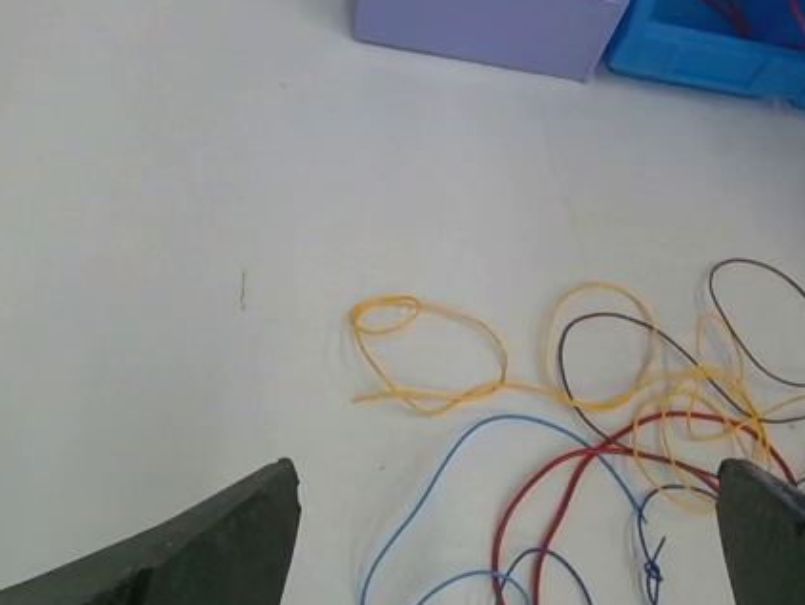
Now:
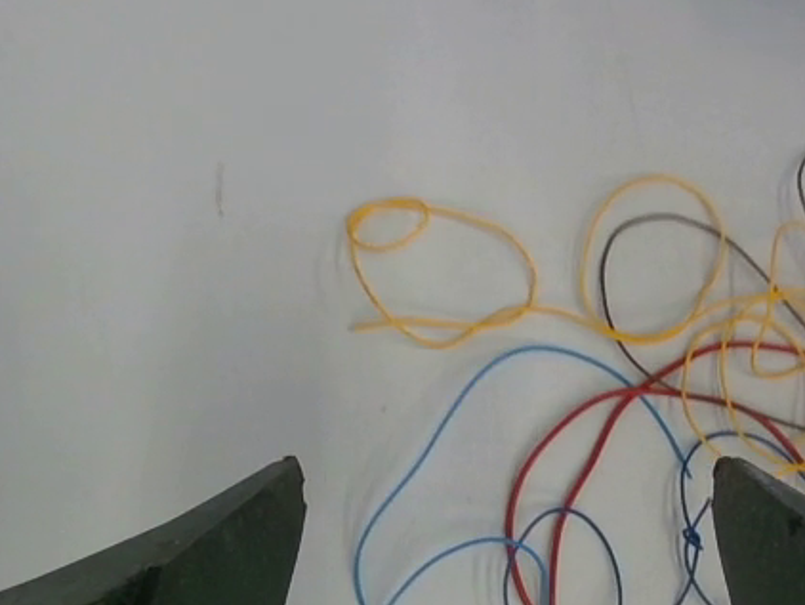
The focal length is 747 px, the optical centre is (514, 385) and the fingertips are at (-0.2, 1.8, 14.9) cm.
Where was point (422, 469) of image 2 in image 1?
[417, 518]
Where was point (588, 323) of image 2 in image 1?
[552, 396]
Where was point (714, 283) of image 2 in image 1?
[651, 365]
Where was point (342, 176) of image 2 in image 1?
[347, 278]
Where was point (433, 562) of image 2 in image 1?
[429, 598]
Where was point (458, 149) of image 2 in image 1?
[441, 259]
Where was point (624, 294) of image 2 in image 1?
[580, 373]
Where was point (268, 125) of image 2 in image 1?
[285, 238]
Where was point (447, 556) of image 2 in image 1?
[441, 592]
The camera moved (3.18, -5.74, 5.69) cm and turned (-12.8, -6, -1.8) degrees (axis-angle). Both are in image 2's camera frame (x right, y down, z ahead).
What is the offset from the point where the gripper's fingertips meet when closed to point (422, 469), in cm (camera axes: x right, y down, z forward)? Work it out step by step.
Match in image 1: (417, 518)
Lens distortion: small
With the camera's turn undone = (417, 518) rotated by (12.8, 6, 1.8) degrees = (495, 347)
Shift in y = 347 - 469 = -122 px
Pixels from centre = 347 - 385 = -38 px
Depth = (focal length * move down - pixels from centre * move ahead) / shift = (747 * (-5.74) - (-38) * 5.69) / (-122) = (-4287.78 - (-216.22)) / (-122) = -4071.56 / (-122) = 33.4 cm
Right of the camera = (x - centre x) * depth / focal length = (422 - 514) * 33.4 / 747 = -4.1 cm
Down from the camera = (y - centre y) * depth / focal length = (469 - 385) * 33.4 / 747 = 3.8 cm
Offset = (right, down, depth) - fingertips = (-4.1, 3.8, 33.4) - (-0.2, 1.8, 14.9) = (-3.9, 2.0, 18.5) cm
Between the fingers? no
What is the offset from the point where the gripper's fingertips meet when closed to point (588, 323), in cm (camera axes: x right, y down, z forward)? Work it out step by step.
Match in image 1: (552, 396)
Lens distortion: small
With the camera's turn undone = (552, 396) rotated by (12.8, 6, 1.8) degrees = (635, 228)
Shift in y = 228 - 323 = -95 px
Pixels from centre = 228 - 385 = -157 px
Depth = (focal length * move down - pixels from centre * move ahead) / shift = (747 * (-5.74) - (-157) * 5.69) / (-95) = (-4287.78 - (-893.33)) / (-95) = -3394.45 / (-95) = 35.7 cm
Right of the camera = (x - centre x) * depth / focal length = (588 - 514) * 35.7 / 747 = 3.5 cm
Down from the camera = (y - centre y) * depth / focal length = (323 - 385) * 35.7 / 747 = -3.0 cm
Offset = (right, down, depth) - fingertips = (3.5, -3.0, 35.7) - (-0.2, 1.8, 14.9) = (3.7, -4.8, 20.8) cm
Between the fingers? no
